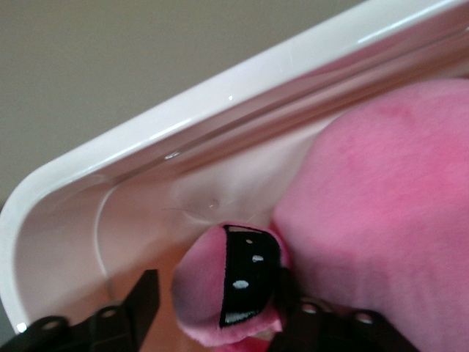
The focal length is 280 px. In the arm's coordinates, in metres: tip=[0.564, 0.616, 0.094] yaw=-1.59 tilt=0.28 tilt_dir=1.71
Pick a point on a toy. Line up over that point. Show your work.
Toy: pixel (370, 220)
Spot straight below the gripper: (217, 280)
Error right in the picture ≈ 0.079 m
Error up in the picture ≈ 0.041 m
Picture right, in the arm's axes = (cos(yaw), sin(yaw)) = (cos(-1.59), sin(-1.59)) = (-0.019, -1.000)
Picture up, in the arm's axes = (-sin(yaw), cos(yaw)) = (1.000, -0.019)
Move = error right · picture right + error up · picture up = 0.079 · (-0.019, -1.000) + 0.041 · (1.000, -0.019) = (0.039, -0.080) m
Goal = tip + move = (0.564, 0.616) + (0.039, -0.080) = (0.603, 0.536) m
Distance to move = √(0.039² + (-0.080)²) = 0.089 m
Lined up already (within 0.02 m)? 0.089 ≥ 0.02, so no
